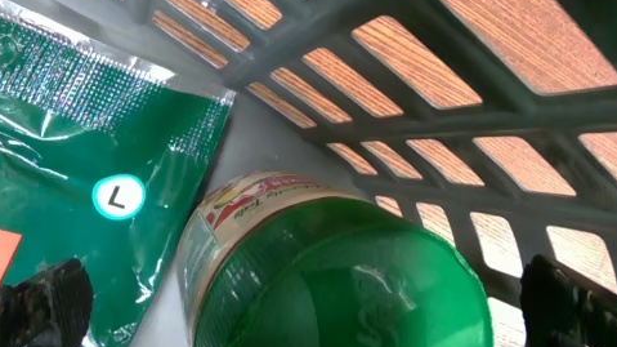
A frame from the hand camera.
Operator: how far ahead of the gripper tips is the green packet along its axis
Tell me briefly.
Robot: 4.4 cm in the pointing direction.
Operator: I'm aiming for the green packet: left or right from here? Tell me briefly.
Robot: The answer is left.
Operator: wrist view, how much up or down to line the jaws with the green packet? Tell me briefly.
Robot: That's 1.5 cm up, gripper frame.
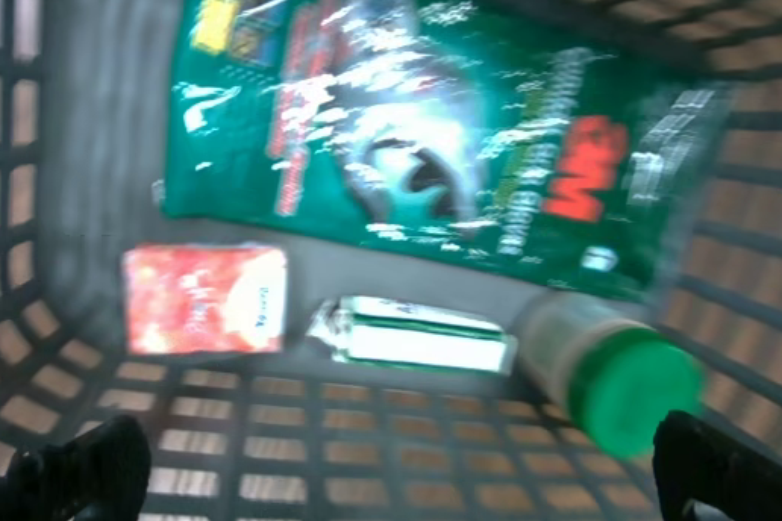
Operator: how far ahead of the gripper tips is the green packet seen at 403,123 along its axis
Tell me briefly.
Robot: 18.1 cm in the pointing direction.
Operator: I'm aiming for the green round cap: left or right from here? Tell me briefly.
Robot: The answer is right.
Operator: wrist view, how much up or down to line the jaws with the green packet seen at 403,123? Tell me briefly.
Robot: That's 2.9 cm up, gripper frame.
